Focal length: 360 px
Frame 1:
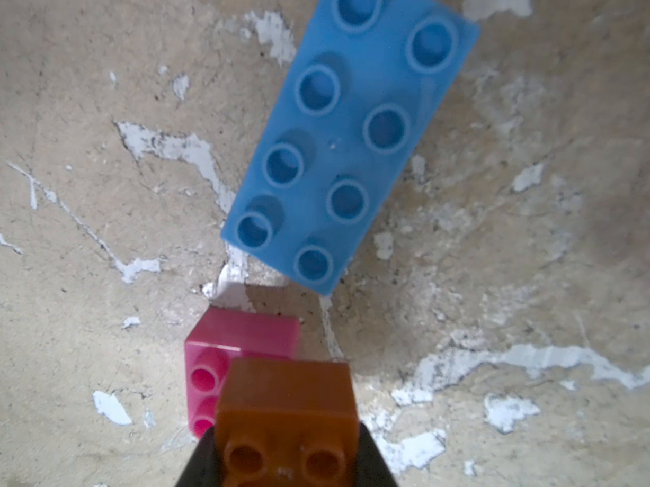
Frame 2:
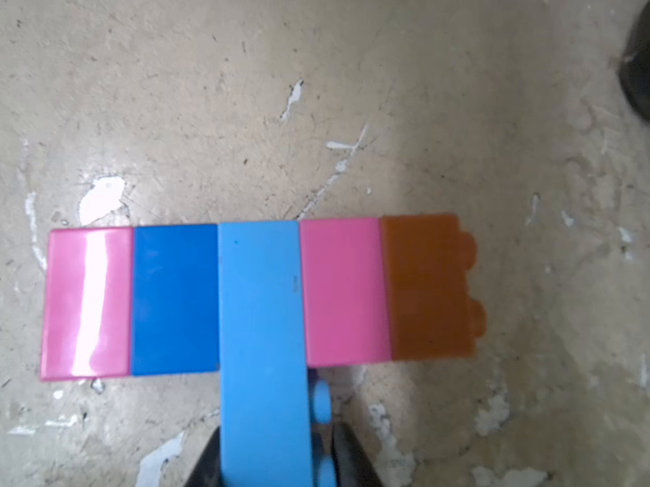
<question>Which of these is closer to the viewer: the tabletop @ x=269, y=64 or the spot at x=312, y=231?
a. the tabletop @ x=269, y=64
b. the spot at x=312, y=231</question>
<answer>b</answer>
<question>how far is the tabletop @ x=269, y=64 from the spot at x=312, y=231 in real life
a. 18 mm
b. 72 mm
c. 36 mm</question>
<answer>b</answer>
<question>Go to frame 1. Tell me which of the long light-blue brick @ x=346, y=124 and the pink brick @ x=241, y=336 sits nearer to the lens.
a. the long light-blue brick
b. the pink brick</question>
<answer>a</answer>
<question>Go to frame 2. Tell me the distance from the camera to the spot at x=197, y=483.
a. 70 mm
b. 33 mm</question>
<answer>a</answer>
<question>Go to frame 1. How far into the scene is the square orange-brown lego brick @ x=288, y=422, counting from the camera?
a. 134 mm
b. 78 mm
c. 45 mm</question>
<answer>b</answer>
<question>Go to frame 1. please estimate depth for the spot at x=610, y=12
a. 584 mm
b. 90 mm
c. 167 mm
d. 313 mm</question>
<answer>b</answer>
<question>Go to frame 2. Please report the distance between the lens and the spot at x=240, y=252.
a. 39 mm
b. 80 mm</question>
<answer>b</answer>
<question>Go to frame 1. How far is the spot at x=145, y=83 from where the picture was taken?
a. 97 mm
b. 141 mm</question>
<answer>a</answer>
